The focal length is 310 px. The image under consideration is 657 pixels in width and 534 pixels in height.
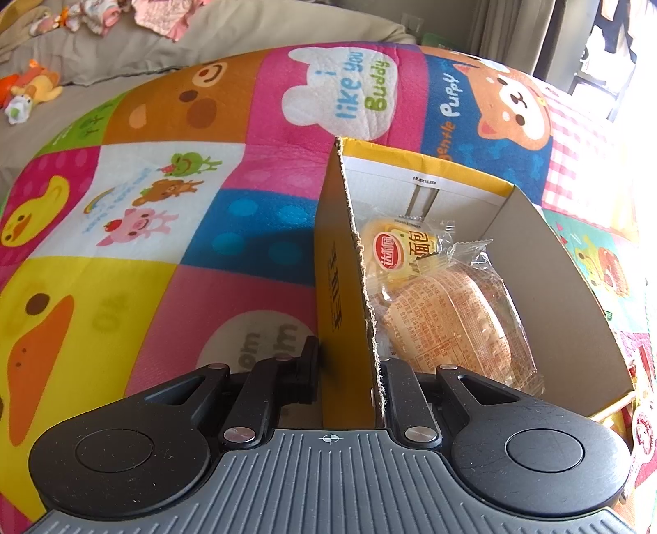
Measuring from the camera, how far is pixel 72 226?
0.218 metres

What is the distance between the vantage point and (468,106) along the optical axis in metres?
0.311

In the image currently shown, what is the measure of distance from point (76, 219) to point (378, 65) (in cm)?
37.9

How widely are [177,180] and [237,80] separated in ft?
0.450

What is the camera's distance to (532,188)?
0.345 m

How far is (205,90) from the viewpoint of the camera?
0.947 feet

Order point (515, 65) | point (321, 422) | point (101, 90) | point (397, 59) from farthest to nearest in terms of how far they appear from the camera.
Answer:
point (101, 90)
point (515, 65)
point (397, 59)
point (321, 422)

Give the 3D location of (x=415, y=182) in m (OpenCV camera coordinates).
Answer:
(0.060, -0.066, 0.209)

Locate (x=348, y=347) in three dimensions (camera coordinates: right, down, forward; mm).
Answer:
(5, 25, 101)

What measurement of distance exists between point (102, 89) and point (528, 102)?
115.6cm

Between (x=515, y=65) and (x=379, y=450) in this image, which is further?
(x=515, y=65)

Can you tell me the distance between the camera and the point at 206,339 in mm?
156

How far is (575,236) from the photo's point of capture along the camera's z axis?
34.0 cm

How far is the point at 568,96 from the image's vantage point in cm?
34.8

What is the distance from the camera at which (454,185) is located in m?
0.212

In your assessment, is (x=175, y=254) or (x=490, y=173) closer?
(x=175, y=254)

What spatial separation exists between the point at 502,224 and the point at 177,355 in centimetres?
24.2

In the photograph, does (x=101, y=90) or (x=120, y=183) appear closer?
(x=120, y=183)

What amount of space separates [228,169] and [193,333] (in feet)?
0.619

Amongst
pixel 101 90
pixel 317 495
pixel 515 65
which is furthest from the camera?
pixel 101 90

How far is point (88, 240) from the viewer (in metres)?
0.198

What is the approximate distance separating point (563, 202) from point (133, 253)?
527mm

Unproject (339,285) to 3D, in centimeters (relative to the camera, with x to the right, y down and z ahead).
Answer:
(0.3, 0.5, 12.5)
